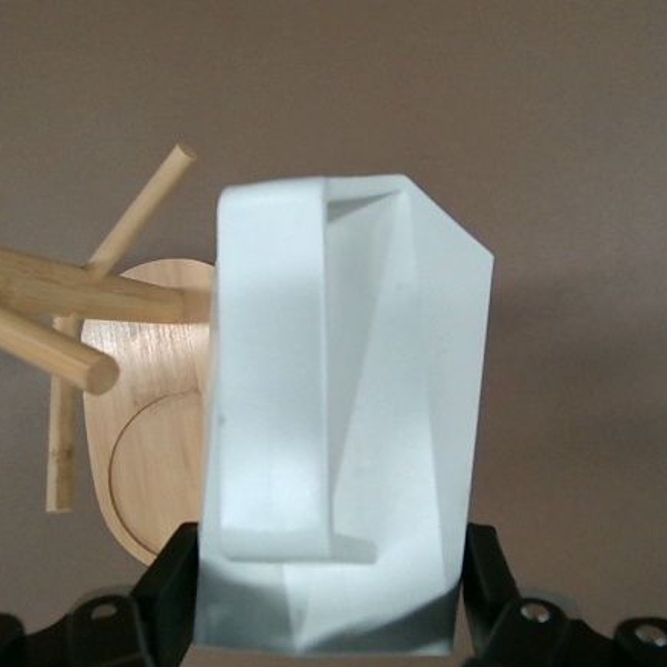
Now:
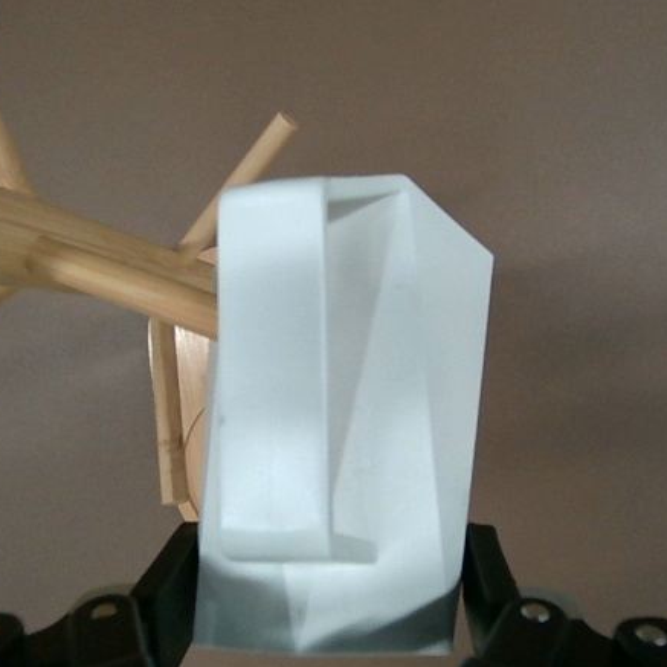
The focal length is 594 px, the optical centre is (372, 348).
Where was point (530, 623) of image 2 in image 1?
on the gripper
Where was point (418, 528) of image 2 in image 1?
moved
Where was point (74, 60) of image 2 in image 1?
[21, 74]
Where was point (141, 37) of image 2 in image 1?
[88, 55]
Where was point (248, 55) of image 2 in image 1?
[191, 78]
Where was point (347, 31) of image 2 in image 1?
[287, 60]
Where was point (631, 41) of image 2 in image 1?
[558, 84]
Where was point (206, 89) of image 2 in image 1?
[149, 108]
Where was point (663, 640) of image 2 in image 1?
on the gripper
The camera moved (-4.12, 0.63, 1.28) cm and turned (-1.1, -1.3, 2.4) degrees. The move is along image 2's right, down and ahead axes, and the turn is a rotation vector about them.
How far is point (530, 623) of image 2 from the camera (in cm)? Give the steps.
In image 1: it moves with the camera, so can't triangulate
Estimated depth ≈ 10.9 cm
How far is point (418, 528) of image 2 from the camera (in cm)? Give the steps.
In image 1: it moved, so can't triangulate
Estimated depth ≈ 12.8 cm
